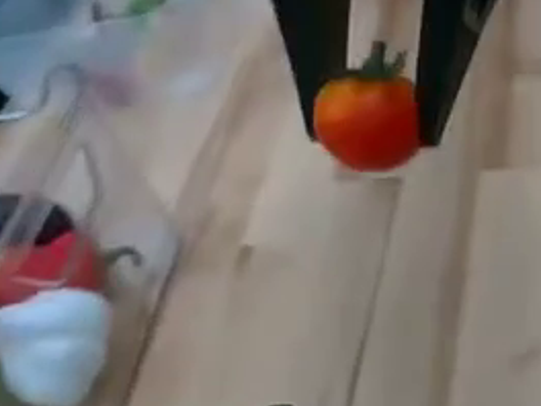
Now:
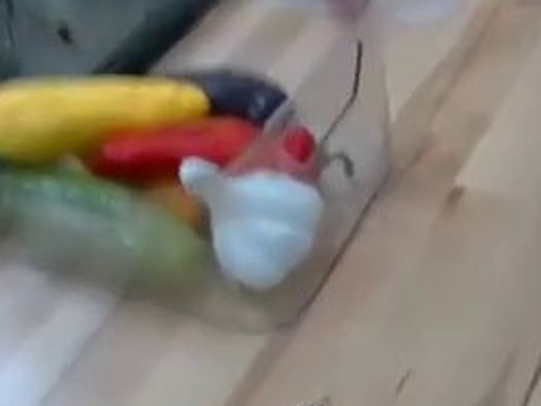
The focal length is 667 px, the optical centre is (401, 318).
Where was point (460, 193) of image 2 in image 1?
[248, 253]
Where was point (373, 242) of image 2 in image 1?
[176, 326]
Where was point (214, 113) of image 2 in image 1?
out of view
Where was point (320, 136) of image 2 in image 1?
[99, 237]
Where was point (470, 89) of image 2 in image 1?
[243, 146]
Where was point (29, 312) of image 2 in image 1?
out of view
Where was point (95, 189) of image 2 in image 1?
out of view
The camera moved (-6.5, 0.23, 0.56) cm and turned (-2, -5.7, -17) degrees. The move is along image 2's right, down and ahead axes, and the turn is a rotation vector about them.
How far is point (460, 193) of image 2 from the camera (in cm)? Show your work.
In image 1: (248, 253)
Lens distortion: small
Corrected for the turn = (248, 253) rotated by (2, 5.7, 17) degrees = (344, 199)
Parallax in x = 344 - 460 = -116 px
Pixels from centre = 344 - 401 = -57 px
Depth = (focal length × move right - pixels from centre × move ahead) / parallax = (667 × (-6.5) - (-57) × 0.56) / (-116) = (-4335.5 - (-31.92)) / (-116) = -4303.58 / (-116) = 37.1 cm
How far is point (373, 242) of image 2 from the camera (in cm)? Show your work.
In image 1: (176, 326)
Lens distortion: small
Corrected for the turn = (176, 326) rotated by (2, 5.7, 17) degrees = (257, 248)
Parallax in x = 257 - 373 = -116 px
Pixels from centre = 257 - 401 = -144 px
Depth = (focal length × move right - pixels from centre × move ahead) / parallax = (667 × (-6.5) - (-144) × 0.56) / (-116) = (-4335.5 - (-80.64)) / (-116) = -4254.86 / (-116) = 36.7 cm
